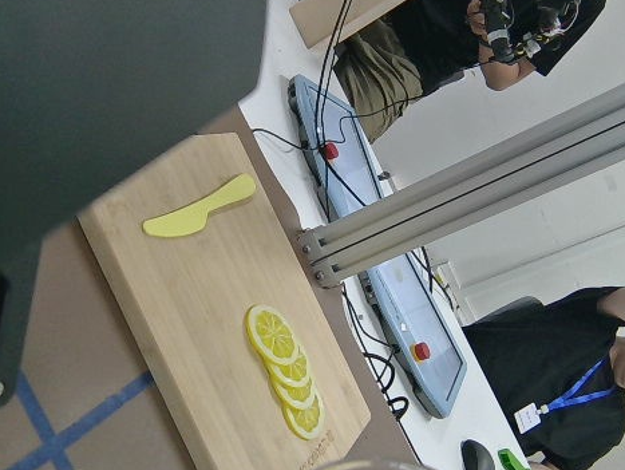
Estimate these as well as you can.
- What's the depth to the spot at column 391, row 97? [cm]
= 156.0
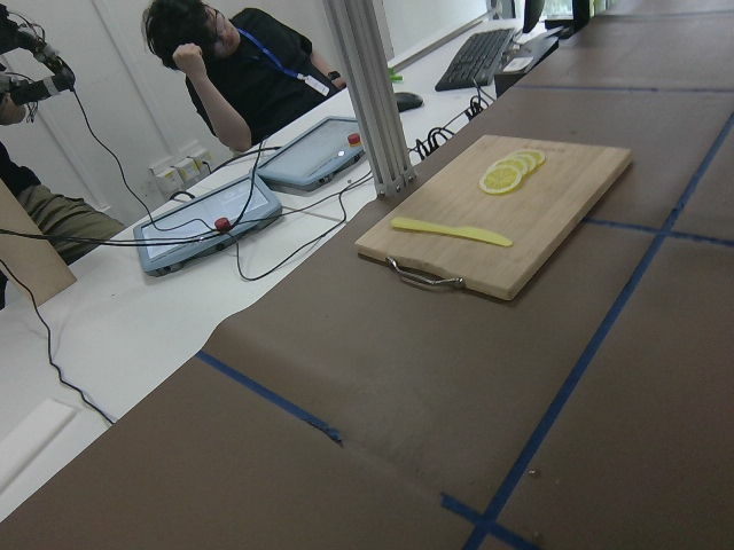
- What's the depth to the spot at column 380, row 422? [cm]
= 50.4
